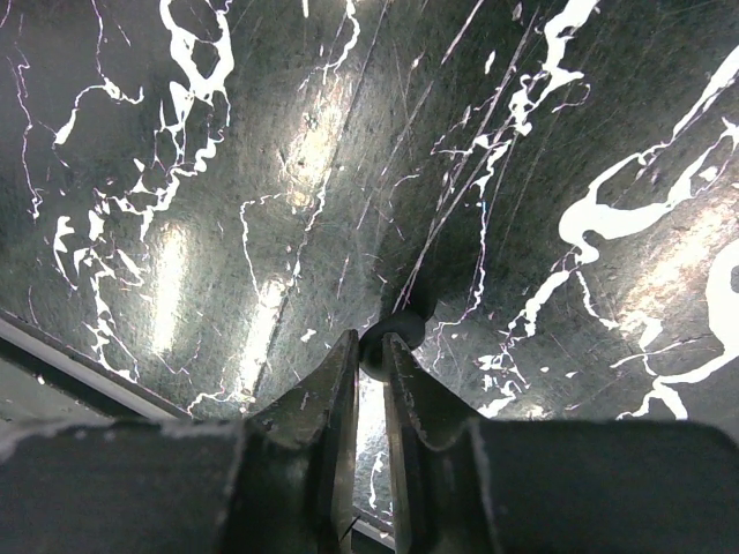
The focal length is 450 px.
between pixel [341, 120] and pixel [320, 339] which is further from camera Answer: pixel [320, 339]
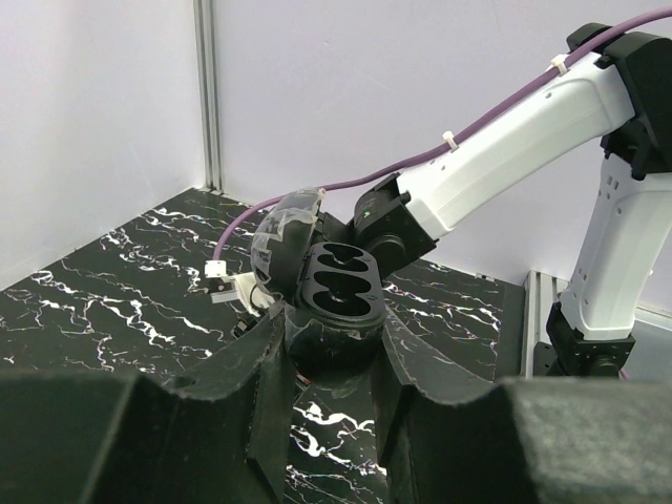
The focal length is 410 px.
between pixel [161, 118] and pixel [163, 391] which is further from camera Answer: pixel [161, 118]
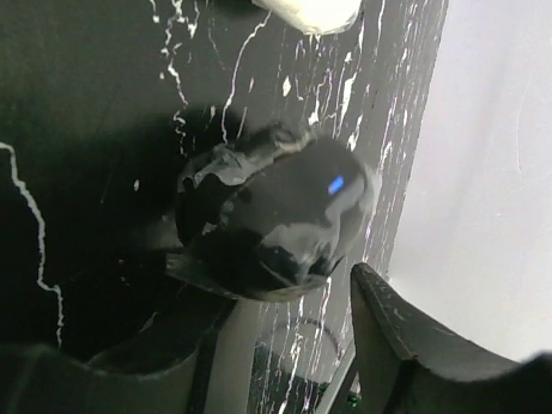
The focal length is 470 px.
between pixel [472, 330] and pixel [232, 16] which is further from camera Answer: pixel [472, 330]
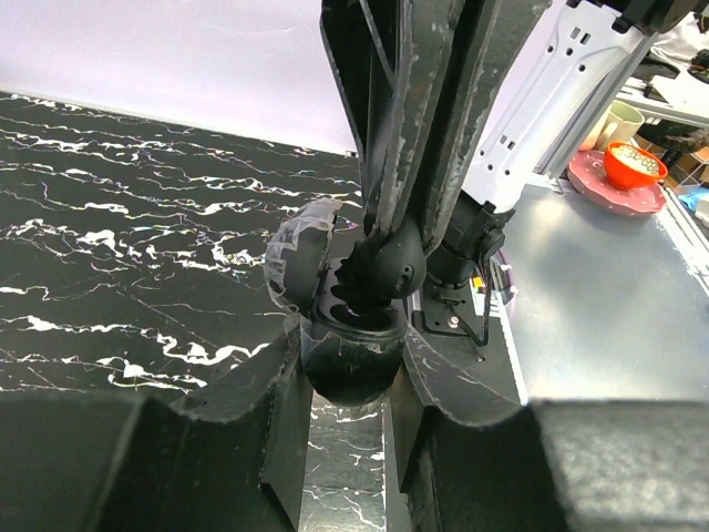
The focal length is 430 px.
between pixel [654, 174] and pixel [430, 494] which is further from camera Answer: pixel [654, 174]
